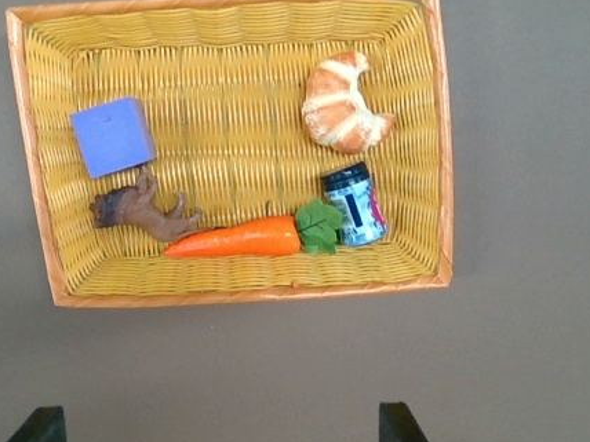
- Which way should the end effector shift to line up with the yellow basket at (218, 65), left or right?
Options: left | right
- left
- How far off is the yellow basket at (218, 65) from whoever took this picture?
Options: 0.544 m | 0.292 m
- 0.544 m
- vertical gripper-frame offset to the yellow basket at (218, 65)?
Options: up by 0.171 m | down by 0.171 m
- up by 0.171 m
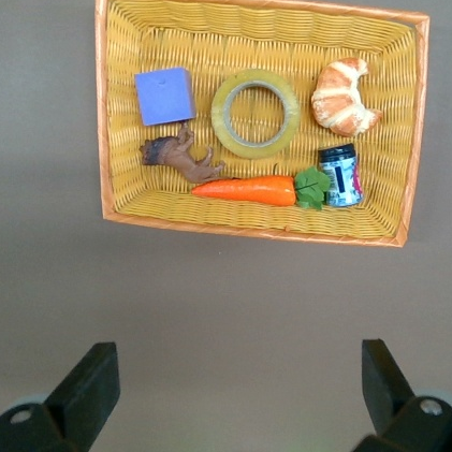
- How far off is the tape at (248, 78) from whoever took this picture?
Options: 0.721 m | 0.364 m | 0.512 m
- 0.512 m
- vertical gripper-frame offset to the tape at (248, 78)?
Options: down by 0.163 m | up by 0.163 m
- up by 0.163 m
